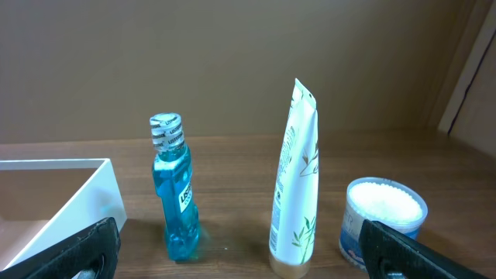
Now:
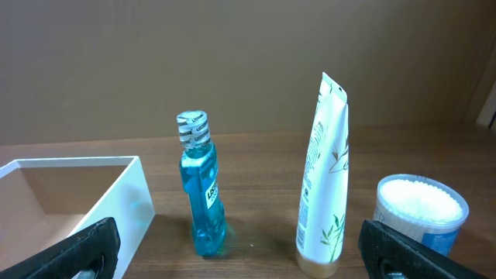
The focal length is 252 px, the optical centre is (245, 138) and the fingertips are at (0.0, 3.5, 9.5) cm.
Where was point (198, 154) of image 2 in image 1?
[172, 157]
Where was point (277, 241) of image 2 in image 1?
[251, 244]
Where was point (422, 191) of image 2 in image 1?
[387, 193]
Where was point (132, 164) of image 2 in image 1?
[102, 167]
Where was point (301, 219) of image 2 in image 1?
[273, 222]
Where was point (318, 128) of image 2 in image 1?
[291, 132]
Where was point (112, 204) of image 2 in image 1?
[80, 209]
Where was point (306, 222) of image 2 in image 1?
[278, 225]
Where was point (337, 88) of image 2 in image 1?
[307, 94]
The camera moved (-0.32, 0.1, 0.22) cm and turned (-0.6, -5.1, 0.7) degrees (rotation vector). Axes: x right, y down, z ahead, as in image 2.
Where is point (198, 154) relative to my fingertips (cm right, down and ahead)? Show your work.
In image 1: (172, 157)
Lens distortion: small
Corrected for the turn = (172, 157) rotated by (0.6, 5.1, -0.7) degrees = (196, 155)
Shift in x = 196 - 198 = -2 px, too small to triangulate
Depth ≈ 25.8 cm
Right of the camera = (x - centre x) * depth / focal length = (198 - 245) * 25.8 / 252 = -4.8 cm
Down from the camera = (y - centre y) * depth / focal length = (154 - 138) * 25.8 / 252 = 1.6 cm
Offset = (right, down, depth) - fingertips = (-4.8, 1.6, 25.8) - (0.0, 3.5, 9.5) = (-4.8, -1.9, 16.3) cm
Between the fingers? no
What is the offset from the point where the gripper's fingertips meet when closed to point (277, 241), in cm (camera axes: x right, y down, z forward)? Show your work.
In image 1: (251, 244)
Lens distortion: small
Corrected for the turn = (251, 244) rotated by (0.6, 5.1, -0.7) degrees = (275, 241)
Shift in x = 275 - 277 = -2 px, too small to triangulate
Depth ≈ 32.2 cm
Right of the camera = (x - centre x) * depth / focal length = (277 - 245) * 32.2 / 252 = 4.1 cm
Down from the camera = (y - centre y) * depth / focal length = (241 - 138) * 32.2 / 252 = 13.2 cm
Offset = (right, down, depth) - fingertips = (4.1, 13.2, 32.2) - (0.0, 3.5, 9.5) = (4.1, 9.7, 22.7) cm
Between the fingers? no
